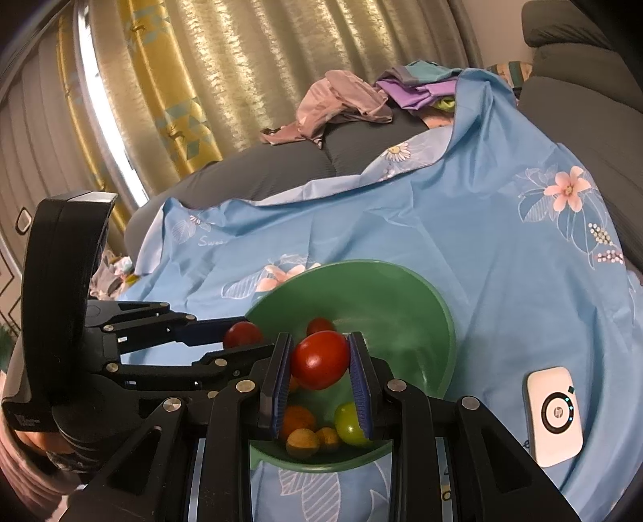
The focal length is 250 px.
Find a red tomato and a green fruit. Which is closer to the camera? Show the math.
Red tomato: pixel (320, 359), depth ≈ 10.2 cm
Green fruit: pixel (347, 425), depth ≈ 17.2 cm
Compare the depths: 10.2 < 17.2
Closer to the camera: red tomato
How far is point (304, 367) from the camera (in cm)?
10.2
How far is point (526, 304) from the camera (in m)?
0.222
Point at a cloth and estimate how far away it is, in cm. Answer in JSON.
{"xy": [340, 96], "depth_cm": 49.7}
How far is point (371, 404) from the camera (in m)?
0.071
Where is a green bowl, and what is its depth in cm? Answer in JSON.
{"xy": [402, 318], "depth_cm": 24.0}
